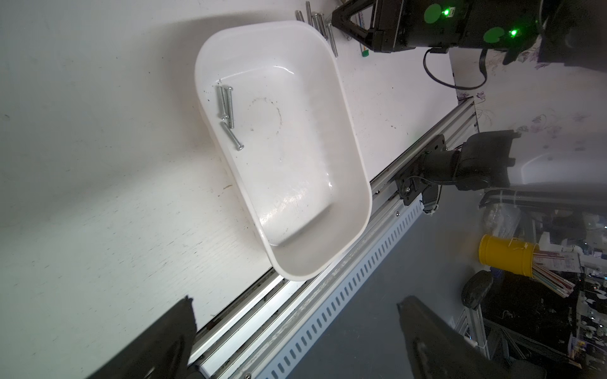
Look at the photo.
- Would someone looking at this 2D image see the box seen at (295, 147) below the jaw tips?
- no
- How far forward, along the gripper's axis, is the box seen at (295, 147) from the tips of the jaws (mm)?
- 221 mm
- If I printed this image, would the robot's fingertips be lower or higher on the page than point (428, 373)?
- higher
